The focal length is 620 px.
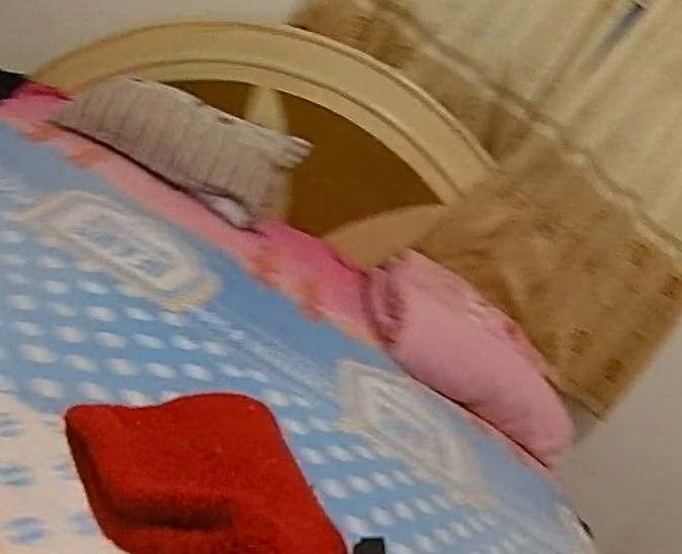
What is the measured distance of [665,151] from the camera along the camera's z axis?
1.78 meters

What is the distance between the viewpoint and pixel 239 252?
1.33 meters

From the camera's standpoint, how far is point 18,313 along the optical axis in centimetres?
62.4

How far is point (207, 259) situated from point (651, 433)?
70.05 inches

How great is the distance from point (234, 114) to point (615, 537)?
210.2 centimetres

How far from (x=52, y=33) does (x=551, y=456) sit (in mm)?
1936

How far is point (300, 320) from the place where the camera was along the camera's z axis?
119.2 cm

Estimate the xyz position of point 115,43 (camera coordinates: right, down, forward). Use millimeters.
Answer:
(-670, -736, 1717)

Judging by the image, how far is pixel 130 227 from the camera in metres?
1.06

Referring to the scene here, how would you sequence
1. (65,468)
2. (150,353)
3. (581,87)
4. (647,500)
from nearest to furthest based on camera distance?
(65,468) → (150,353) → (581,87) → (647,500)

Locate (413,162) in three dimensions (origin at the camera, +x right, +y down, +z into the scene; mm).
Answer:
(209, -340, 1805)

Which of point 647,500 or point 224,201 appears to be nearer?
point 224,201

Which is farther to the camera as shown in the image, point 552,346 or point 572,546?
point 552,346

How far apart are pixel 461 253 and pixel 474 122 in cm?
40.9

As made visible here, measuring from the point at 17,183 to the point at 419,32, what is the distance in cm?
125.9

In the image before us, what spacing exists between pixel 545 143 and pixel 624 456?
1196 mm

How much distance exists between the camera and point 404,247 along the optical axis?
1.85 metres

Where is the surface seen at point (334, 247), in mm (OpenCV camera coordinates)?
(-20, -88, 1857)

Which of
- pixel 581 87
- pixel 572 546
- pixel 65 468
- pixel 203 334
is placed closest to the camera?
pixel 65 468

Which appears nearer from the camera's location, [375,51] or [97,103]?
[97,103]

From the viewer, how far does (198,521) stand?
11.2 centimetres

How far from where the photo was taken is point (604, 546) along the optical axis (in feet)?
7.10

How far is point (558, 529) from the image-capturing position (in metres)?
1.12
